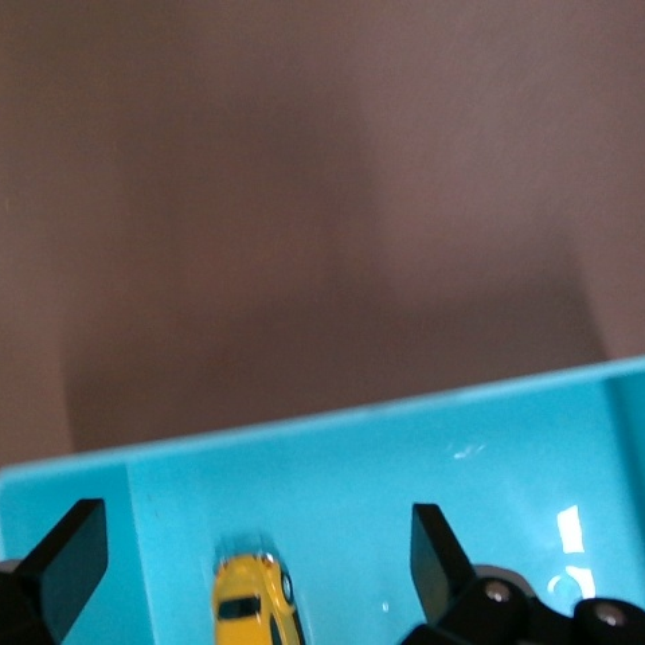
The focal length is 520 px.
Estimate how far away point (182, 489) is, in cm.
33.2
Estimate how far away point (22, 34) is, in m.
0.38
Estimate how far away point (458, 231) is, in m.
0.30
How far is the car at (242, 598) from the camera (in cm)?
29.5
